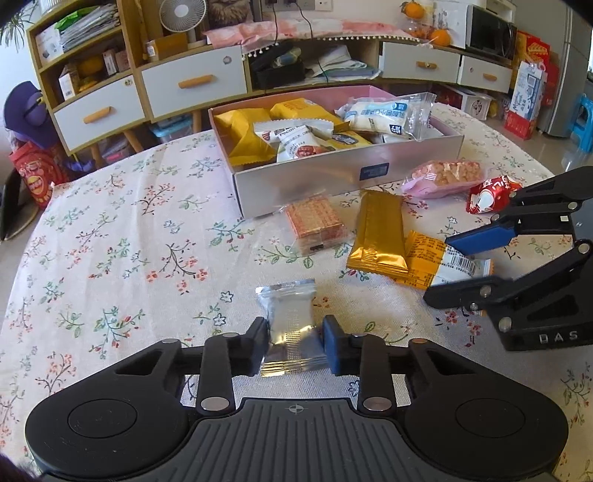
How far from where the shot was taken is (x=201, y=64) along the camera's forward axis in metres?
0.776

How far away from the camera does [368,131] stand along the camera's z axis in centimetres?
28.5

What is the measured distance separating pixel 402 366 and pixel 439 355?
0.014 metres

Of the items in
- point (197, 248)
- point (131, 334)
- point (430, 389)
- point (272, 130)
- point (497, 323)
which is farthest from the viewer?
point (272, 130)

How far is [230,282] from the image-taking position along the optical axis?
0.193m

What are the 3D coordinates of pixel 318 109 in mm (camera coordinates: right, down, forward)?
(24, -151, 292)

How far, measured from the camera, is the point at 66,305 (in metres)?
0.182

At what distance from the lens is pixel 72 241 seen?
24.1 cm

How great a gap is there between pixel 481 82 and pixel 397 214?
4.858ft

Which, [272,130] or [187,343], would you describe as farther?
[272,130]

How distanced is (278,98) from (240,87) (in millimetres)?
681

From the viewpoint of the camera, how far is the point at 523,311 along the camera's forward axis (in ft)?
0.296

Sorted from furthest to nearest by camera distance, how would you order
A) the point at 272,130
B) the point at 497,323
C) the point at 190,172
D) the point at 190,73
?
the point at 190,73 > the point at 190,172 > the point at 272,130 > the point at 497,323

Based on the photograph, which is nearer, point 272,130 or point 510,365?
point 510,365

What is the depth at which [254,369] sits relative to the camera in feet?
0.328

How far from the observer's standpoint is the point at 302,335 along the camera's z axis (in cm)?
13.8

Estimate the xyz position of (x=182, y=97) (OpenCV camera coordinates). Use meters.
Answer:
(-0.407, -0.519, 0.841)

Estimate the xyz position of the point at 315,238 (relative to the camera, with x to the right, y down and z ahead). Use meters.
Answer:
(0.013, -0.002, 0.197)

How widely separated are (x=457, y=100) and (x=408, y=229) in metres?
1.458

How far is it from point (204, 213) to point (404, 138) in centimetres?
20.8

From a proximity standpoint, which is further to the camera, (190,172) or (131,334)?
(190,172)

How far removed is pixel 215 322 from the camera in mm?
171

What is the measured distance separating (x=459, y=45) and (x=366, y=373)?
1531 millimetres
